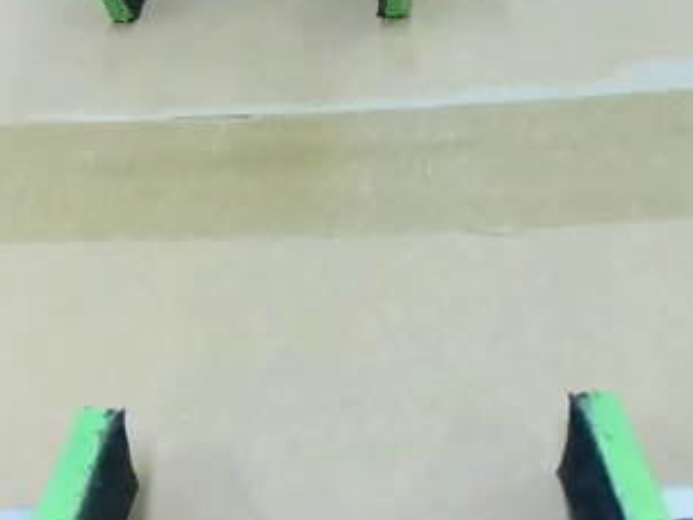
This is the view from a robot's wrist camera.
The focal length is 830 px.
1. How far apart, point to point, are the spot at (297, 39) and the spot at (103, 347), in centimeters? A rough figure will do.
12 centimeters.
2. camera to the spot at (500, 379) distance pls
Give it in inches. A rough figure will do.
7 inches.
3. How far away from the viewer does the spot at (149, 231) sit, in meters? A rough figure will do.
0.21 meters.
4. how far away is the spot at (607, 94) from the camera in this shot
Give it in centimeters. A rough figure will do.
23 centimeters.
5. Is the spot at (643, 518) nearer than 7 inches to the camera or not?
Yep.
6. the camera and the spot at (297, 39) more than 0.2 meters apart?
Yep.
